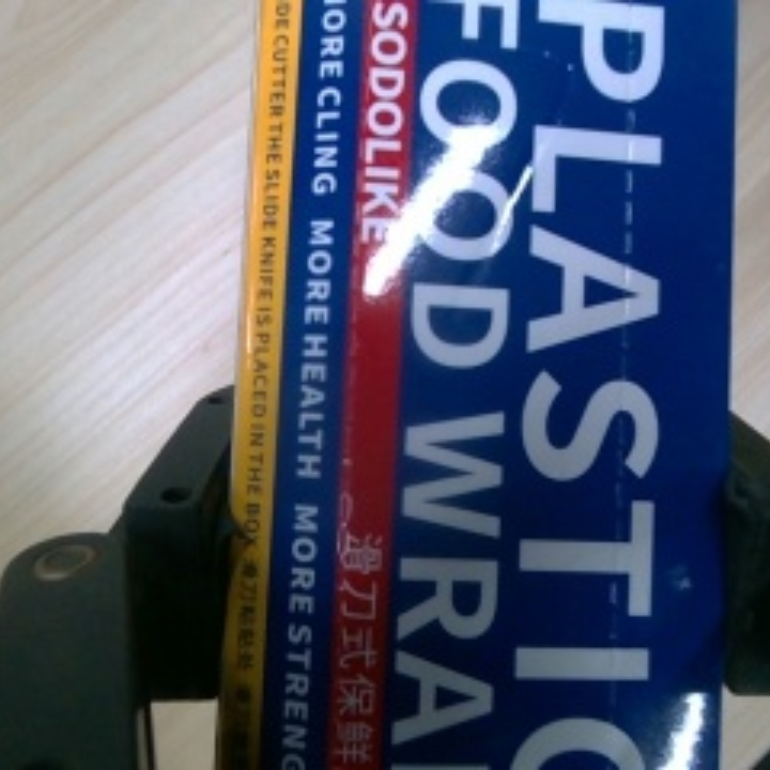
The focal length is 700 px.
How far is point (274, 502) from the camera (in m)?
0.07
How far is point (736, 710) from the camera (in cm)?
29.5
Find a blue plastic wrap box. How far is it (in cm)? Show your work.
Pixel: (505, 322)
Edge pixels: (240, 377), (727, 389)
Apparent size = √((727 - 240)² + (389 - 377)²) = 487 px
Physical size ≈ 5.2 cm
Depth = focal length · physical size / apparent size = 700 · 5.2 / 487 = 7.5 cm
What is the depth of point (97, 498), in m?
0.26
